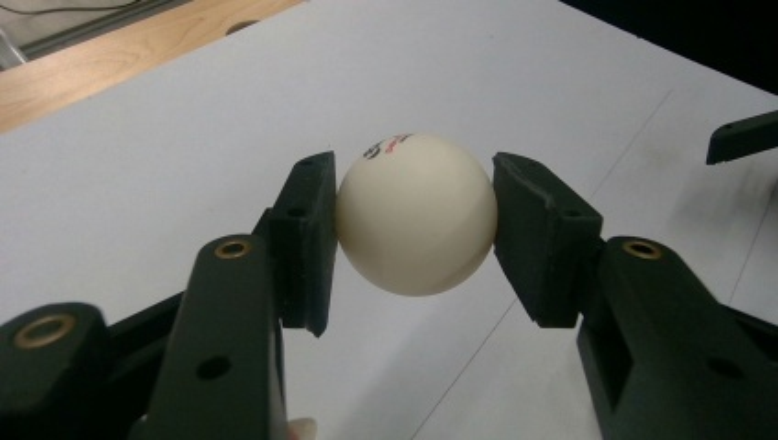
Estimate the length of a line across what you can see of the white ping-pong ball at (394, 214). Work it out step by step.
Actual size ~ 4.2 cm
Opposite edges: (336, 214), (496, 214)
Size in pixels = 496 - 336 = 160 px
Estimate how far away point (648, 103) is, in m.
0.327
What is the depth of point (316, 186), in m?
0.093
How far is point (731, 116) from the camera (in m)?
0.327
